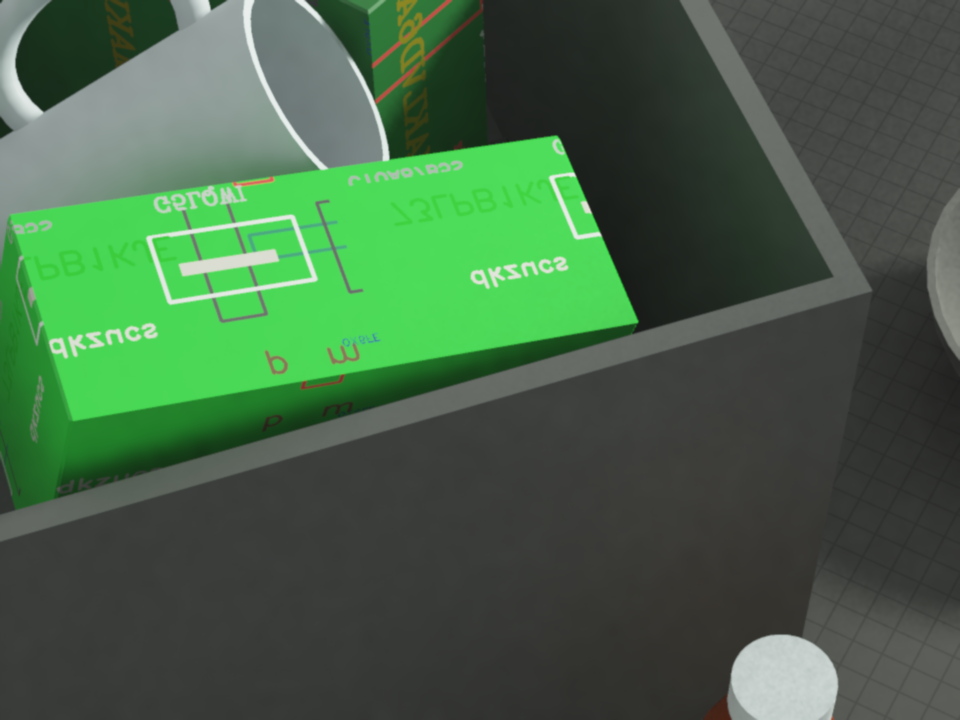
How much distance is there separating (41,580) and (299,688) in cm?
11.7

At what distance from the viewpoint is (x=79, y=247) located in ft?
2.31

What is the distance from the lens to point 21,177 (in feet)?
2.52

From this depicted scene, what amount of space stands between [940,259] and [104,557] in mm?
388

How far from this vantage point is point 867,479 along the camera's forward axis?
95.9 centimetres

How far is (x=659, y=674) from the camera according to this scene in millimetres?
864

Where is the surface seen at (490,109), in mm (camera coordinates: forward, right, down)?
(1058, 4, -99)

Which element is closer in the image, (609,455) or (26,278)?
(26,278)

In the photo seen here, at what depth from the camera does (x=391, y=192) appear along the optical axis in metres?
0.74

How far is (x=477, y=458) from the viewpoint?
0.73 metres

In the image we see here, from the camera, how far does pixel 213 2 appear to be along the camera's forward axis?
832 millimetres

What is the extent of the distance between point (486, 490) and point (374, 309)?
6.4 centimetres

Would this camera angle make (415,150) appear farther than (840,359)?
Yes

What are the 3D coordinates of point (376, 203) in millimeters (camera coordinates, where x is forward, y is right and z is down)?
(735, -29, -43)

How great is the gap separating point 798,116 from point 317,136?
0.32 meters

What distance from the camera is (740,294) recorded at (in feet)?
2.68
